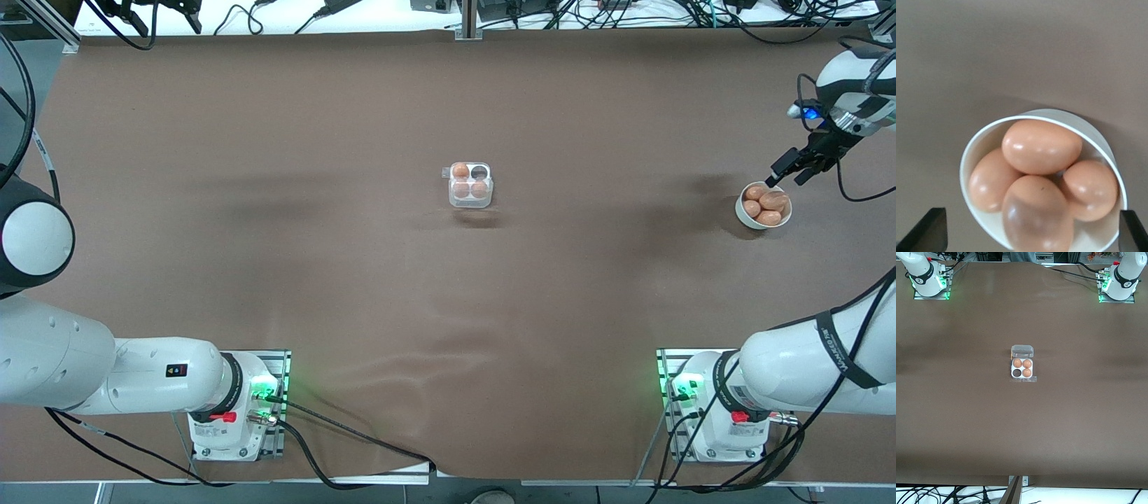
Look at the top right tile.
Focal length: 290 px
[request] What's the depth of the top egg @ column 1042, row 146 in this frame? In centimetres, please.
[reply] 18.5 cm
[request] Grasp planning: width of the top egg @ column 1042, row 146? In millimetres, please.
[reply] 36 mm
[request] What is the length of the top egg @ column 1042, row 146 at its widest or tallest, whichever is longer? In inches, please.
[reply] 2.0 in
